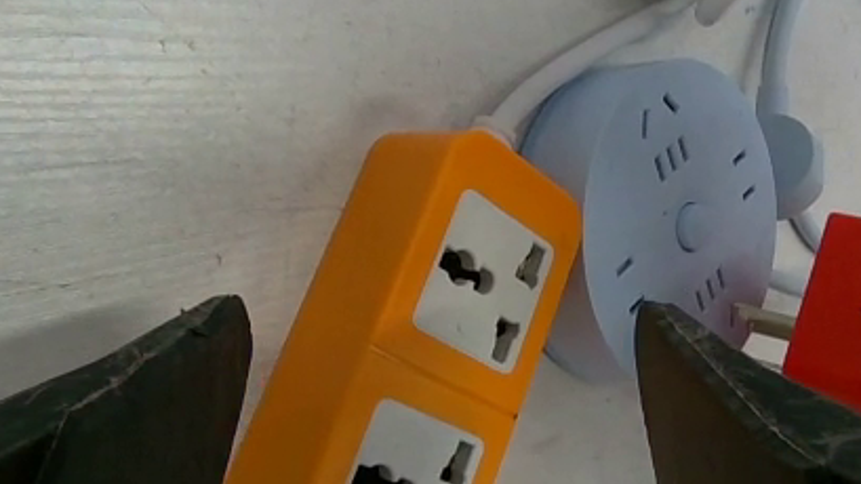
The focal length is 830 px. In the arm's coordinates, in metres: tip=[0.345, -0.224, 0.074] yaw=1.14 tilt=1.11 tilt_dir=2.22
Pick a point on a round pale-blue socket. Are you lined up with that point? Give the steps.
Round pale-blue socket: at (683, 207)
Spot straight below the gripper: (302, 306)
Error right in the image ≈ 0.114 m
Error up in the image ≈ 0.026 m
Image right, in the arm's axes = (cos(yaw), sin(yaw)) = (cos(1.14), sin(1.14)) = (0.418, 0.909)
Image up, in the arm's axes = (-sin(yaw), cos(yaw)) = (-0.909, 0.418)
Move = error right × image right + error up × image up = 0.114 × (0.418, 0.909) + 0.026 × (-0.909, 0.418) = (0.024, 0.114) m
Target = tip + move = (0.345, -0.224) + (0.024, 0.114) = (0.369, -0.110) m
Distance to move = √(0.024² + 0.114²) = 0.116 m
Lined up (within 0.02 m)? 0.116 ≥ 0.02, so no
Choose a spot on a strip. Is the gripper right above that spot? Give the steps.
Strip: at (419, 449)
Spot straight below the gripper: (302, 306)
Error right in the image ≈ 0.017 m
Error up in the image ≈ -0.031 m
Image right, in the arm's axes = (cos(yaw), sin(yaw)) = (cos(1.14), sin(1.14)) = (0.418, 0.909)
Image up, in the arm's axes = (-sin(yaw), cos(yaw)) = (-0.909, 0.418)
Move = error right × image right + error up × image up = 0.017 × (0.418, 0.909) + (-0.031) × (-0.909, 0.418) = (0.035, 0.002) m
Target = tip + move = (0.345, -0.224) + (0.035, 0.002) = (0.380, -0.222) m
Distance to move = √(0.035² + 0.002²) = 0.035 m
Lined up (within 0.02 m)? 0.035 ≥ 0.02, so no
